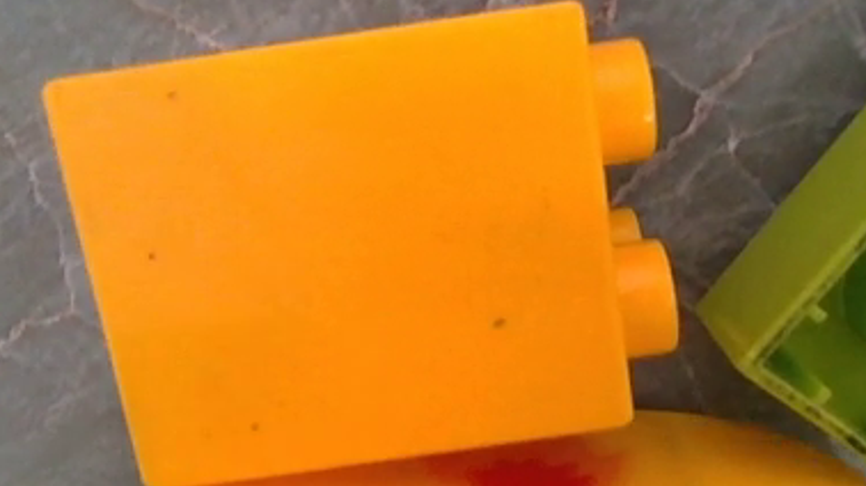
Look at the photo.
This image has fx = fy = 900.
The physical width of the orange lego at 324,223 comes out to 39 mm.
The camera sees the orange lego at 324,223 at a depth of 65 mm.
